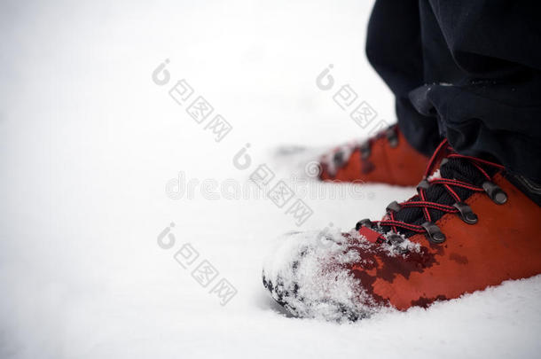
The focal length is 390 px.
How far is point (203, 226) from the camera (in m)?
0.452
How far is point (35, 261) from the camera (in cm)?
39.0
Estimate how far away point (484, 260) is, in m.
0.325
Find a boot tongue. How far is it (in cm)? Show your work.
Position in the image: (442, 193)
Opposite edges: (384, 231), (488, 166)
Apparent span = √((488 − 384)² + (231 − 166)²) = 123 px
Physical span ≈ 11.4 cm
Distance from the camera = focal length × physical span ÷ apparent span = 390 × 11.4 ÷ 123 = 36.1 cm
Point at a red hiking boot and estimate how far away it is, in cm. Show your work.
Position in the image: (376, 160)
Opposite edges: (320, 164), (427, 158)
Apparent span = √((427 − 320)² + (164 − 158)²) = 107 px
Physical span ≈ 14.5 cm
Distance from the camera = focal length × physical span ÷ apparent span = 390 × 14.5 ÷ 107 = 52.9 cm
